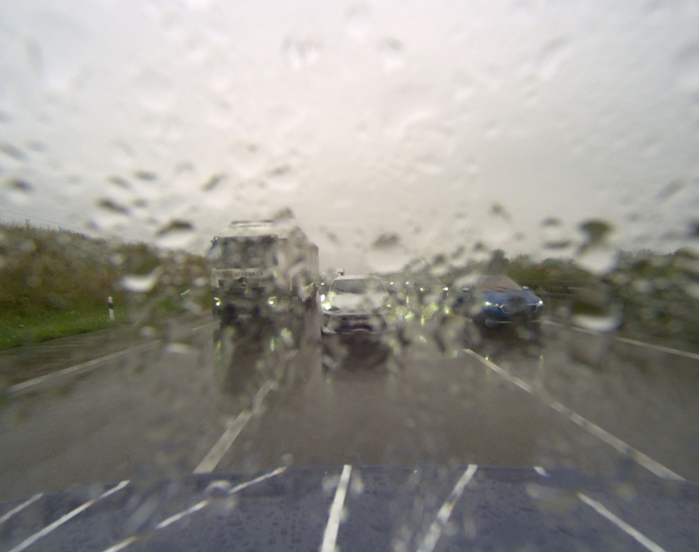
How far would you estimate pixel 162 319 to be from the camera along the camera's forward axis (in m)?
16.7

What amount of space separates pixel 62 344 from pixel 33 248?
11.1m

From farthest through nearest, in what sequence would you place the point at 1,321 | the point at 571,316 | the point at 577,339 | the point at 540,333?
1. the point at 1,321
2. the point at 571,316
3. the point at 540,333
4. the point at 577,339

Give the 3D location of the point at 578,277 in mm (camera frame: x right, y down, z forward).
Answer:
(31988, 184, 51831)

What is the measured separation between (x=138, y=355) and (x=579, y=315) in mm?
13094

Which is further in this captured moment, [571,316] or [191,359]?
[571,316]

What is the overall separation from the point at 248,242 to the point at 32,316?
9095 millimetres

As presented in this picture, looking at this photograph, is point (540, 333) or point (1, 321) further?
point (1, 321)

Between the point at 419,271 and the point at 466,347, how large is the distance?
107 feet

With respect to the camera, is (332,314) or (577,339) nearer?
(332,314)

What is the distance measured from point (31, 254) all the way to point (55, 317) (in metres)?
5.26

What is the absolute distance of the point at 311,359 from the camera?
7.60 metres

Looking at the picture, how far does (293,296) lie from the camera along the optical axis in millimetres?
17148

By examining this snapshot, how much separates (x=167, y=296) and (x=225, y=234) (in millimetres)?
13488

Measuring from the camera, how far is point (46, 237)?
67.8ft

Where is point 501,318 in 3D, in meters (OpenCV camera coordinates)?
(4.02, 1.15, 9.85)

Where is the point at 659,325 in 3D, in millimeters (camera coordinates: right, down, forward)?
(7157, 1153, 8551)

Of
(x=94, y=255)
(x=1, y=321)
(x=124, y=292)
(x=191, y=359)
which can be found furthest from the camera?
(x=94, y=255)

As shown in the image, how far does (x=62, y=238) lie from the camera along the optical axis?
22061mm

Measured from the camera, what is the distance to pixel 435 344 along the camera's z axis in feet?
28.8

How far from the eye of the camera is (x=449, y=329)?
1127 cm

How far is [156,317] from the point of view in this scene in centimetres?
1632

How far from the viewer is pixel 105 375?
6.76 meters
